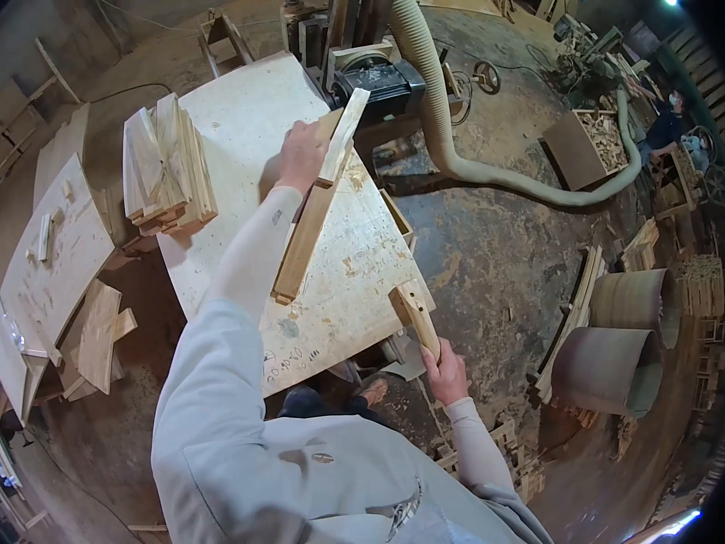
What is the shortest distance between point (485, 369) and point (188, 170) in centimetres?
183.0

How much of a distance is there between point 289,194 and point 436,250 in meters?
1.282

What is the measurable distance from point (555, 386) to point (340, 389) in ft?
5.115

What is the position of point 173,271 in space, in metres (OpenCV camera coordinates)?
(-0.416, -0.001, 0.517)

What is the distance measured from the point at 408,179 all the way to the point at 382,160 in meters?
0.191

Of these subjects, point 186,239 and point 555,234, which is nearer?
point 186,239

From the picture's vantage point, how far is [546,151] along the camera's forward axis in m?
1.843

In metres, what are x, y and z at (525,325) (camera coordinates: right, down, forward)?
(1.139, 0.367, 1.683)

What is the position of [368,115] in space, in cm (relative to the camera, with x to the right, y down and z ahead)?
(3.8, -68.8, 109.1)

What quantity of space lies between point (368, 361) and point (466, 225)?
118.3 cm

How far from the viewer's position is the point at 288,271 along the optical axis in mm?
539

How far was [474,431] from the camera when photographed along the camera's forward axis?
0.455 metres

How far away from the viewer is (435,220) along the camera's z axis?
1.637 metres

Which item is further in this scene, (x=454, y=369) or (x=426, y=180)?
(x=426, y=180)

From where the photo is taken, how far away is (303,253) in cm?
54.5

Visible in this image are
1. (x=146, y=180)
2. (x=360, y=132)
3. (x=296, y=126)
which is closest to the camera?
(x=146, y=180)

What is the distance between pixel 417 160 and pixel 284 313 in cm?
143.2

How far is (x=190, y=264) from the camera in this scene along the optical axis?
0.526 m

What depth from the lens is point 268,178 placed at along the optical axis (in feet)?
1.858

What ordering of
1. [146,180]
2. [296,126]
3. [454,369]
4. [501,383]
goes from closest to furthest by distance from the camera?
[146,180] → [296,126] → [454,369] → [501,383]

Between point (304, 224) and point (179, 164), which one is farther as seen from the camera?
point (304, 224)

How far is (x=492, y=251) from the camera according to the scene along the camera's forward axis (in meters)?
1.665

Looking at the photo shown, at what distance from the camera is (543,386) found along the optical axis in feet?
5.052
